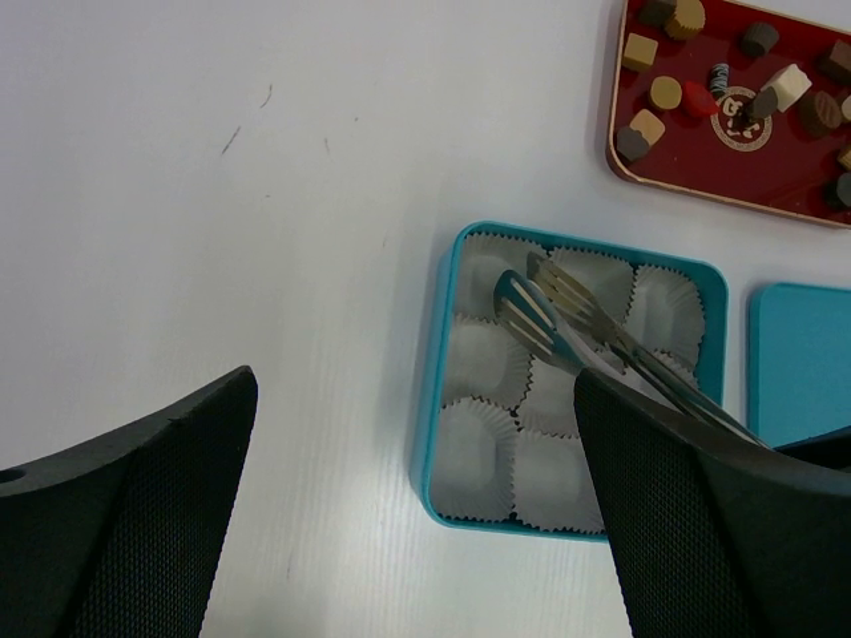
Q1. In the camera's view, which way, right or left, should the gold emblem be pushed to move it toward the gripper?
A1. left

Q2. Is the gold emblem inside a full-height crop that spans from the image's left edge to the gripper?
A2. no

